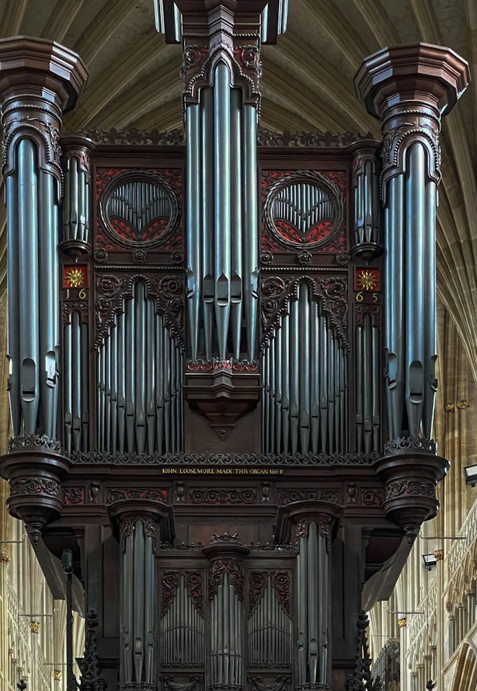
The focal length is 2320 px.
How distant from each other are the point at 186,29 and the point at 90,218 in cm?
217

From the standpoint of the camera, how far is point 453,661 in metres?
41.2

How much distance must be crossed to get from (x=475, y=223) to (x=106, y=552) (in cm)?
1761

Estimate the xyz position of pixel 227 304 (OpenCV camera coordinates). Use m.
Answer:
(-0.11, -0.39, 21.56)

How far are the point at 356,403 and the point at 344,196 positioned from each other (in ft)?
7.03

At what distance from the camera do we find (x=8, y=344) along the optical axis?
70.7ft

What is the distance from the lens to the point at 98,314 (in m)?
21.9

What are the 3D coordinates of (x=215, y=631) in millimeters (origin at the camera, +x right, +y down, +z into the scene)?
(-196, 2472, 20006)

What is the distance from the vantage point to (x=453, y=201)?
37.5m

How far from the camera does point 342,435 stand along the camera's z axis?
21504 millimetres

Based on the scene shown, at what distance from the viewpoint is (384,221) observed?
2214 cm

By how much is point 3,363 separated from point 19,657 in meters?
5.64

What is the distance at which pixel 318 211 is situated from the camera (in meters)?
22.3

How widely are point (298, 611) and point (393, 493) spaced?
157cm

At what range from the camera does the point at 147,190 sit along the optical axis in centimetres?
2238

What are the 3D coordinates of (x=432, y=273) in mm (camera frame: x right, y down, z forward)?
(1832, -682, 21905)

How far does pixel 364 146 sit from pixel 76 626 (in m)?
24.1

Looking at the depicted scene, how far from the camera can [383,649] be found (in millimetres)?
28765
